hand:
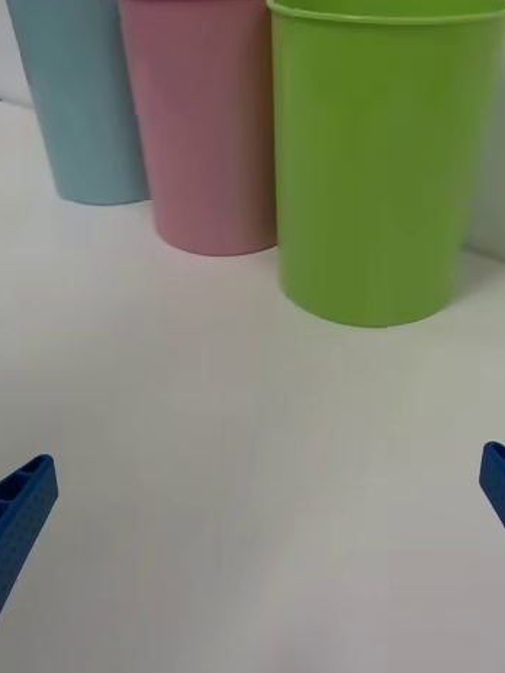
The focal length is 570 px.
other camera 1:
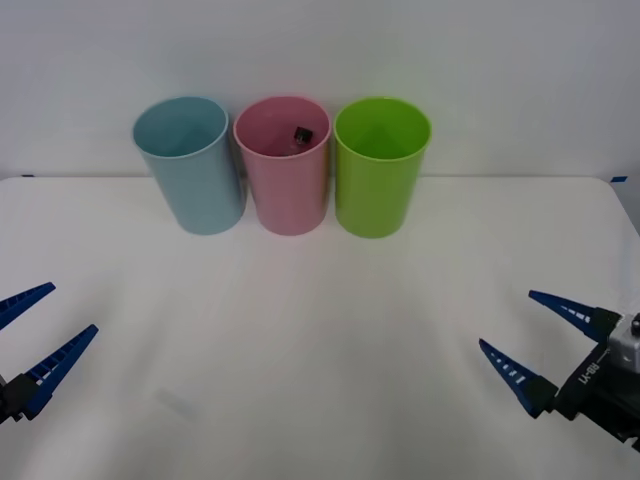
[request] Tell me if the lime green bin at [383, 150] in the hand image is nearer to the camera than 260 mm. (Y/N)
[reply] N
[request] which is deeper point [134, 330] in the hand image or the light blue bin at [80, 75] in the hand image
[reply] the light blue bin at [80, 75] in the hand image
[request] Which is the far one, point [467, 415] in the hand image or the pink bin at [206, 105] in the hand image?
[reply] the pink bin at [206, 105] in the hand image
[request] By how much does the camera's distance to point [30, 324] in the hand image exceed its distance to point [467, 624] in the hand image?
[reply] 190 mm
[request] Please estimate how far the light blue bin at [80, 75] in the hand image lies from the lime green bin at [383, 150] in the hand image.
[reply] 332 mm
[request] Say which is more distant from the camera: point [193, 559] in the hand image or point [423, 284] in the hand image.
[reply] point [423, 284] in the hand image
